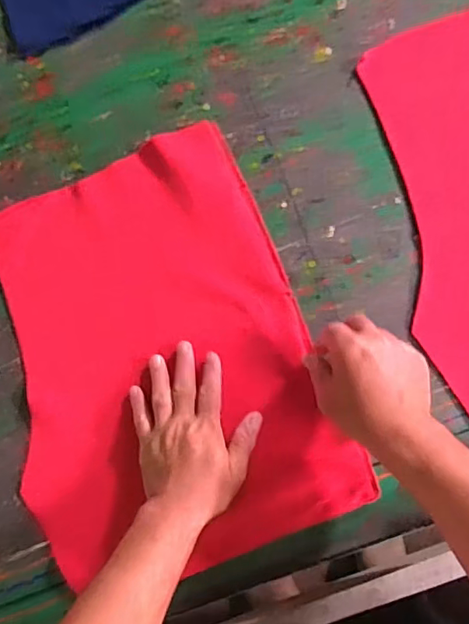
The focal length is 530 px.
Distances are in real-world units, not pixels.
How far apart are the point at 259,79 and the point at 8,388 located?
464 millimetres

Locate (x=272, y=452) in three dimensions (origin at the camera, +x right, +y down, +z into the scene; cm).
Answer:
(4.2, 15.8, 54.4)

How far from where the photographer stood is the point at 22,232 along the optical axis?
26.37 inches

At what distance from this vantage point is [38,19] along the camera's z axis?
773 mm

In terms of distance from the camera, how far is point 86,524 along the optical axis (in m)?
0.550

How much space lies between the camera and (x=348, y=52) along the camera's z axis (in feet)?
2.237

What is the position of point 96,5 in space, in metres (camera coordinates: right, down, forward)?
(-0.168, -0.358, 0.764)

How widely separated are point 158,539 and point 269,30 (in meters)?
0.593

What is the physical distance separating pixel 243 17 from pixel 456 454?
56.8 centimetres

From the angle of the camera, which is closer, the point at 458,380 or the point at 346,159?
the point at 458,380

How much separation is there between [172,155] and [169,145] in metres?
0.015

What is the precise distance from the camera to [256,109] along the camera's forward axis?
678mm

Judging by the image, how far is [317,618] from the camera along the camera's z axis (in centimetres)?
49.7

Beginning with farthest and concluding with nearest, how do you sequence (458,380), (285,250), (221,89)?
1. (221,89)
2. (285,250)
3. (458,380)

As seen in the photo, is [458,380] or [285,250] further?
[285,250]

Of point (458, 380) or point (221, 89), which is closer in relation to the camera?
point (458, 380)

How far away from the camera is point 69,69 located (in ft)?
2.449

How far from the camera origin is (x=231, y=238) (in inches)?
24.75

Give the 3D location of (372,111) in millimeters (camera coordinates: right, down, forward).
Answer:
(157, -207, 652)

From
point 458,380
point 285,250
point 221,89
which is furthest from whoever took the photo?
point 221,89

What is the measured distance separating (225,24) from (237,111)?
11.4 centimetres

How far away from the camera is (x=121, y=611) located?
0.393m

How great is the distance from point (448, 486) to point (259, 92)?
0.497 m
